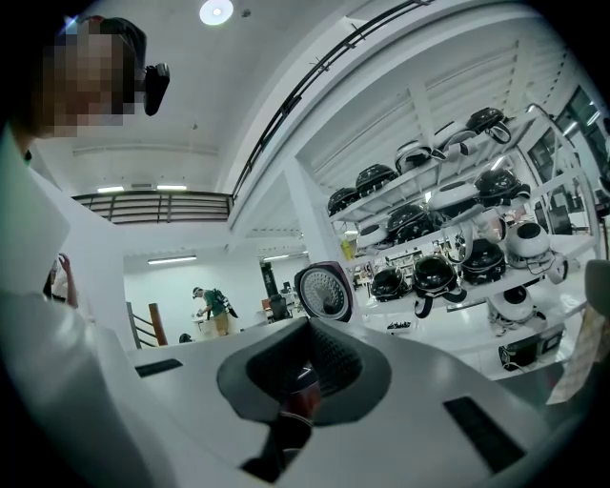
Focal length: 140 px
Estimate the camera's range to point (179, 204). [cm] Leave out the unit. 261
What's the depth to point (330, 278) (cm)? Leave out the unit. 55
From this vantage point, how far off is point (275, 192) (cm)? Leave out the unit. 197
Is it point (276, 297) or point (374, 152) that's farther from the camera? point (276, 297)
